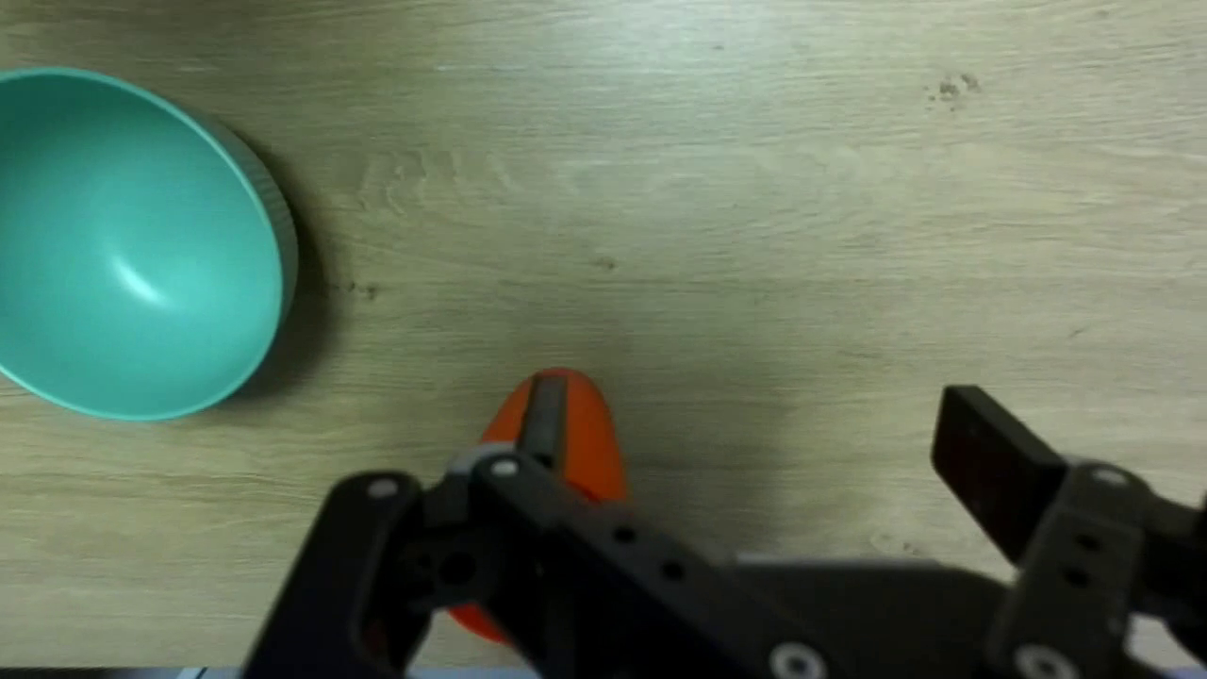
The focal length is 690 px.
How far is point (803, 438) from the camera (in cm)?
39.2
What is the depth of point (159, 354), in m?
0.344
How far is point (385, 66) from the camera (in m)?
0.321
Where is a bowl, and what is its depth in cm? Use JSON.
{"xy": [142, 207], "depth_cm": 34.0}
